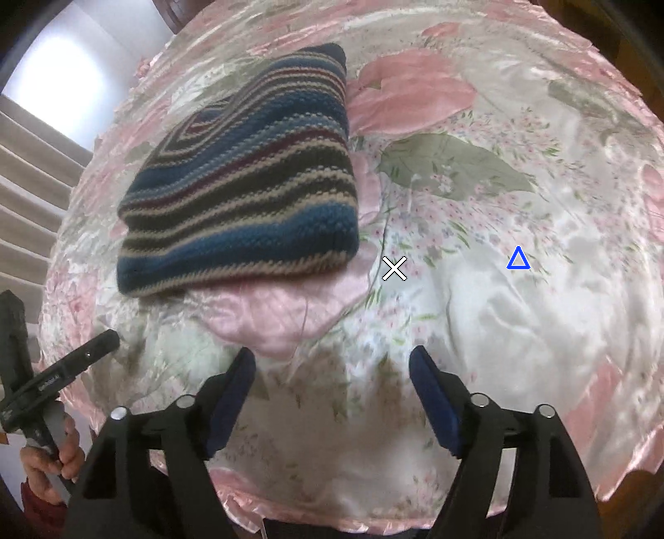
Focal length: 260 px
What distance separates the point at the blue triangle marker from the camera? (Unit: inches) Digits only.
5.3

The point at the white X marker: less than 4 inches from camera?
no

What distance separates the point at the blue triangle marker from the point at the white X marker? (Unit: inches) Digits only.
3.4

